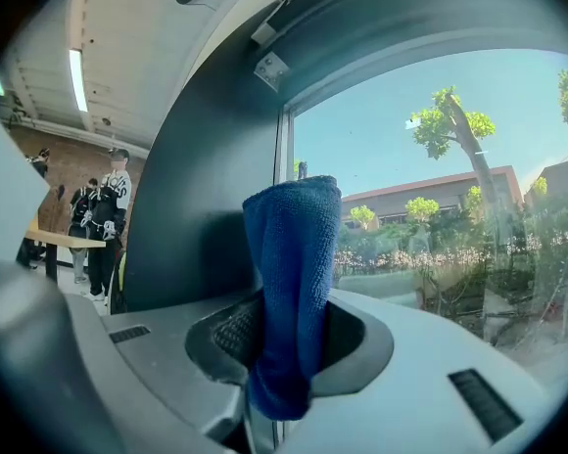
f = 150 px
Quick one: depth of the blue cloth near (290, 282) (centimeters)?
Around 7.8 centimeters.
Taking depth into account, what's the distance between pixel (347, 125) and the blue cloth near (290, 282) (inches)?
Around 6.9 inches.
